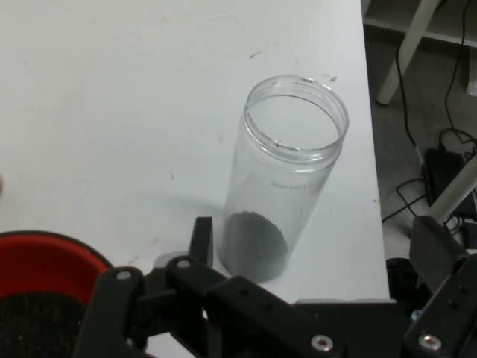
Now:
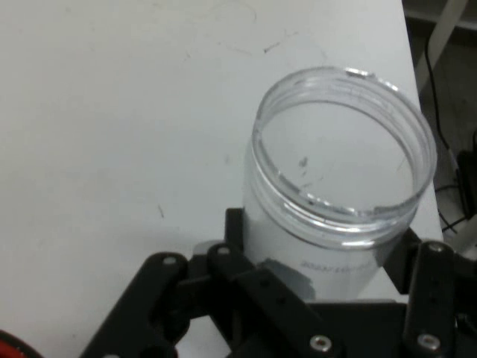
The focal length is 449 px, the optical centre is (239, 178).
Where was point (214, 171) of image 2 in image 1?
[211, 148]
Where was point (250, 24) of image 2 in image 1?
[240, 36]
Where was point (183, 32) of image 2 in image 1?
[186, 41]
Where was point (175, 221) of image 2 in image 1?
[182, 182]
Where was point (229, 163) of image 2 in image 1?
[222, 142]
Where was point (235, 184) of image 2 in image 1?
[226, 157]
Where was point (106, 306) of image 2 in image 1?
[134, 238]
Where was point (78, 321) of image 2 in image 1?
[115, 247]
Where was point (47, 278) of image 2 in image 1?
[90, 219]
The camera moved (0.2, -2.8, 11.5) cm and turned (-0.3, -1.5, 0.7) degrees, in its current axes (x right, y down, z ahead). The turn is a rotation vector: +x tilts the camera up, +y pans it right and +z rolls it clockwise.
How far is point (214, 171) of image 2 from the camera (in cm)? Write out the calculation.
In image 1: (211, 148)
Lens distortion: small
Without the rotation = (211, 148) rotated by (0.3, 1.5, -0.7) degrees = (222, 146)
Disparity in y = 146 − 171 = -25 px
Pixels from centre = 146 − 178 = -32 px
Depth = (focal length × move down − pixels from centre × move ahead) / disparity = (449 × (-2.8) − (-32) × 11.5) / (-25) = (-1257.2 − (-368)) / (-25) = -889.2 / (-25) = 35.6 cm
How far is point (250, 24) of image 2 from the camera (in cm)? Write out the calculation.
In image 1: (240, 36)
Lens distortion: small
Without the rotation = (240, 36) rotated by (0.3, 1.5, -0.7) degrees = (250, 33)
Disparity in y = 33 − 24 = 9 px, too small to triangulate
Depth ≈ 46.0 cm
